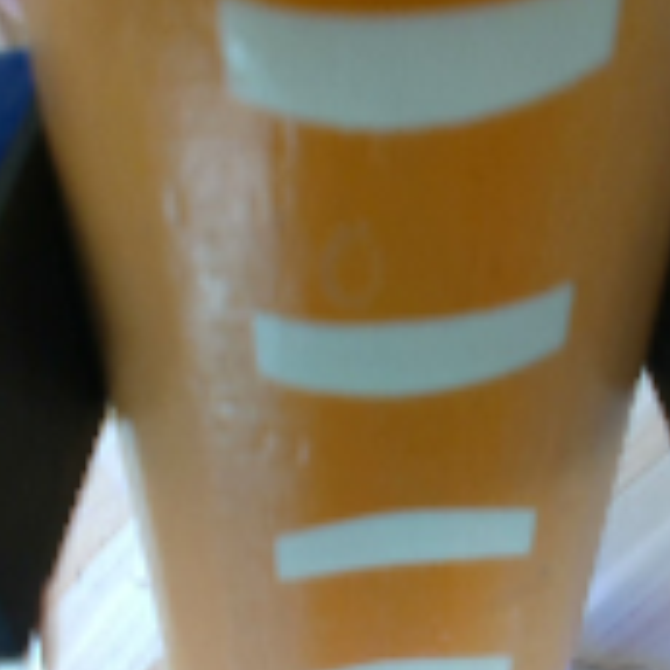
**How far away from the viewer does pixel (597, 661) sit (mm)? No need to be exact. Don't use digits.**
five hundred ten millimetres

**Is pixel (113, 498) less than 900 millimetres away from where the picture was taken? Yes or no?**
yes

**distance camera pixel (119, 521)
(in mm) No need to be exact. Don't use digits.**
four hundred forty-three millimetres

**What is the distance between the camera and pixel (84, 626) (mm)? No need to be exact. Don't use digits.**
four hundred sixty-eight millimetres

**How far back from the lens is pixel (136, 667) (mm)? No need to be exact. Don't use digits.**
four hundred seventy-nine millimetres

